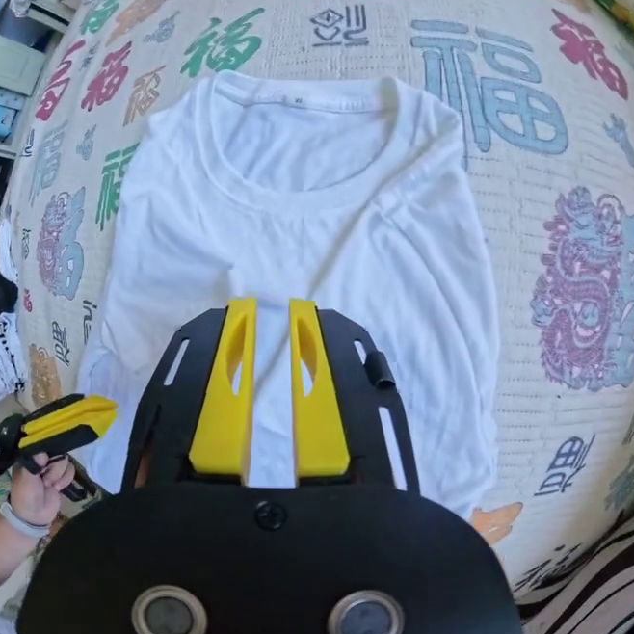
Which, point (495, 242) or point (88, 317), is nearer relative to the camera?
point (495, 242)

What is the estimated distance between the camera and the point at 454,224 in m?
0.18

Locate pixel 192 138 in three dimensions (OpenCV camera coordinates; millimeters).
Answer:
(-118, -178, 213)

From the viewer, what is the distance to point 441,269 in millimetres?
189

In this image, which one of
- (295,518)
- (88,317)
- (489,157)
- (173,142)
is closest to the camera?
(295,518)

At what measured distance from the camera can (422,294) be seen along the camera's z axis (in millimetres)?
194

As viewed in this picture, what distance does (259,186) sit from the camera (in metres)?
0.21

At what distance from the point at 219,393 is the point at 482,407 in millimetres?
210

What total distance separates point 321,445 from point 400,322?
152mm

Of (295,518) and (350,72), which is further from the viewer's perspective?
(350,72)

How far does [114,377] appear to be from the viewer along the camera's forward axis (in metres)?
0.28

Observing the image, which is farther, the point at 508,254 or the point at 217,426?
the point at 508,254

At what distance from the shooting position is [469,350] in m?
0.19

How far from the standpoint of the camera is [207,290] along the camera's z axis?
0.23 metres

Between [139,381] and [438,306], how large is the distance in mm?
321

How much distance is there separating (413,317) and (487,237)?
0.271 ft

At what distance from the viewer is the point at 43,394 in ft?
1.20

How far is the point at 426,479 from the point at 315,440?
212mm

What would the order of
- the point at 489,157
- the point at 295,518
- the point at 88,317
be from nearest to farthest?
the point at 295,518 < the point at 489,157 < the point at 88,317

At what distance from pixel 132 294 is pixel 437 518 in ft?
1.05

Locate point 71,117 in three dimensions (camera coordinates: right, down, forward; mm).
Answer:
(-422, -361, 265)

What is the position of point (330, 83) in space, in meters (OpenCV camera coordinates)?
(0.019, -0.190, 0.173)

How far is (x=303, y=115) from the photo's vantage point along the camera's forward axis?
185 millimetres
